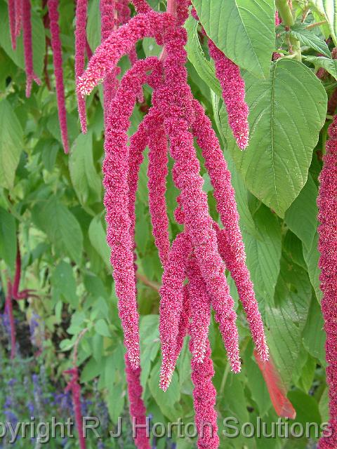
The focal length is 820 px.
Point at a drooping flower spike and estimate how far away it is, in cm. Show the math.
Pixel: (122, 198)
Endpoints: (133, 66), (133, 367)
Size in the image = 367 - 66 = 301 px
True size ~ 24.1 cm
Distance = focal length * true size / size in the image = 820 * 24.1 / 301 = 65.7 cm
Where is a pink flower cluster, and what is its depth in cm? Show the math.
Pixel: (193, 207)
Endpoints: (137, 3), (214, 445)
Size in the image = sqrt((214 - 137)**2 + (445 - 3)**2) = 449 px
True size ~ 37.6 cm
Distance = focal length * true size / size in the image = 820 * 37.6 / 449 = 68.7 cm
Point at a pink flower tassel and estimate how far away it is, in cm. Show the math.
Pixel: (192, 188)
Endpoints: (167, 36), (234, 370)
Size in the image = sqrt((234 - 167)**2 + (370 - 36)**2) = 341 px
True size ~ 27.9 cm
Distance = focal length * true size / size in the image = 820 * 27.9 / 341 = 67.1 cm
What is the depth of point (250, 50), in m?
0.706
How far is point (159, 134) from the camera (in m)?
0.732
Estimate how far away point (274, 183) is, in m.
0.894
